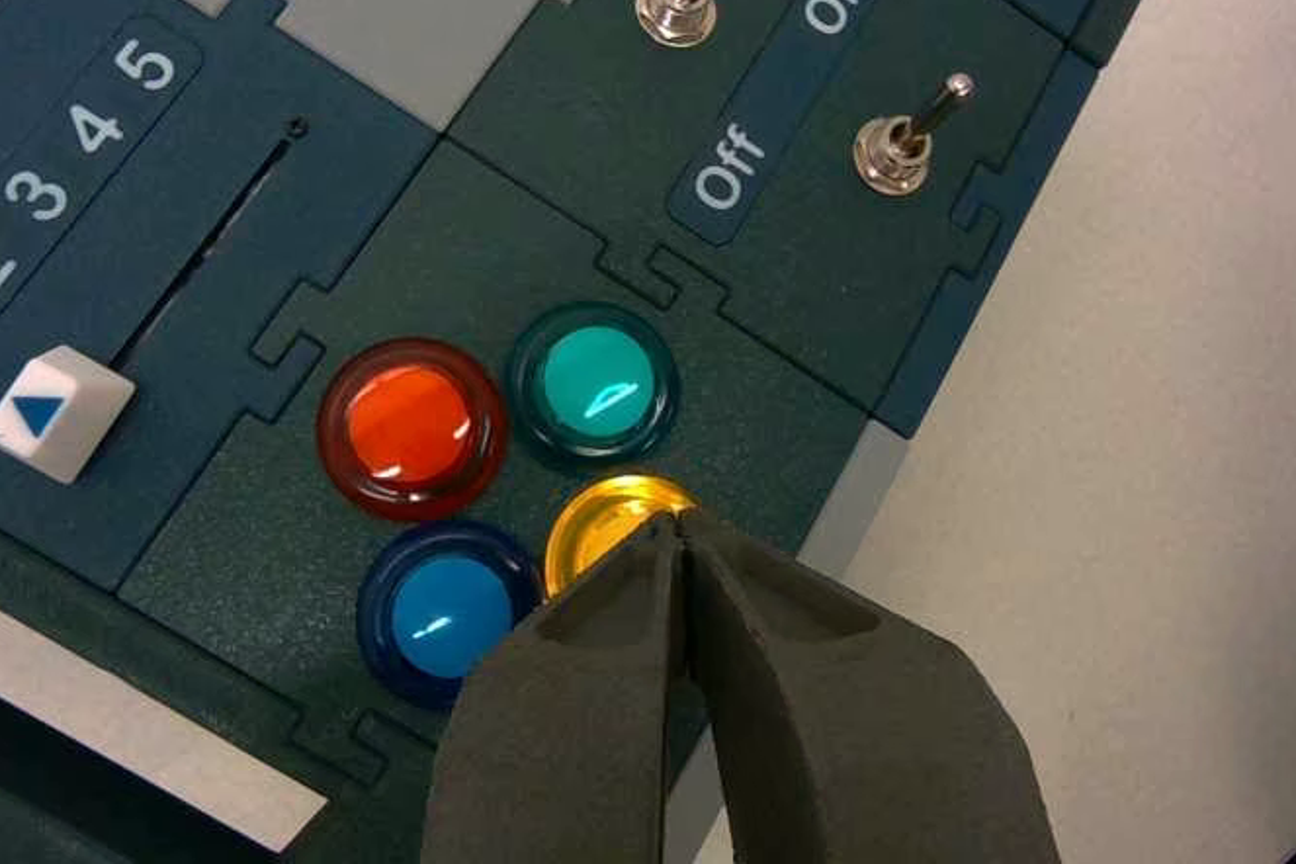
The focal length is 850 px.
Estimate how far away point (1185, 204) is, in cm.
28.6
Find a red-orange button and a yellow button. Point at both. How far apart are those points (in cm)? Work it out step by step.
Red-orange button: pixel (411, 427), depth ≈ 14.3 cm
Yellow button: pixel (599, 522), depth ≈ 15.3 cm
Offset across the image ≈ 3.6 cm
Depth offset = 15.3 - 14.3 = 1.0 cm
Distance = √(offset across the image² + depth offset²) = √(3.6² + 1.0²) = 3.7 cm
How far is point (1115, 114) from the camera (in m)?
0.28
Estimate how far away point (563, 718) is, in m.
0.07
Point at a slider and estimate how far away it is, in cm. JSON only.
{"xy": [55, 415], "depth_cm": 12.9}
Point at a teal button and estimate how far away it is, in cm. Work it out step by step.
Position in the image: (591, 378)
Edge pixels: (507, 382), (677, 382)
Size in pixels = 677 - 507 = 170 px
Physical size ≈ 3.1 cm
Distance from the camera = focal length × physical size / size in pixels = 850 × 3.1 / 170 = 15.5 cm
